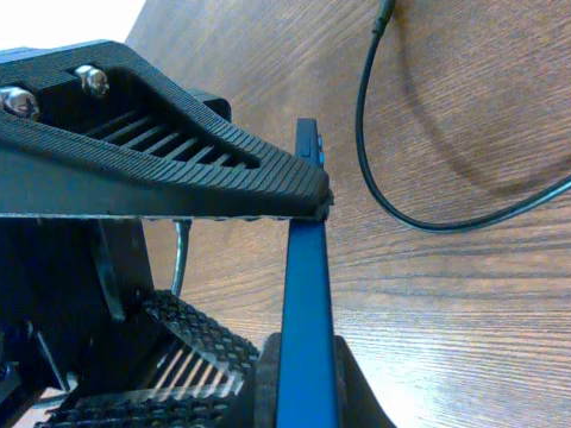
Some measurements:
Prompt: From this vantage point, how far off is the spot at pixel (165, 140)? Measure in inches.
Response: 4 inches or so.

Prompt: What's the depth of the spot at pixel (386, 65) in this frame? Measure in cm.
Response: 22 centimetres from the camera.

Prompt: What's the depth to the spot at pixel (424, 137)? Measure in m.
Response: The camera is 0.20 metres from the spot at pixel (424, 137).

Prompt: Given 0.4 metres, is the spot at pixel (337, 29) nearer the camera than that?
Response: yes

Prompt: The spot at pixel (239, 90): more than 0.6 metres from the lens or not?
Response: no

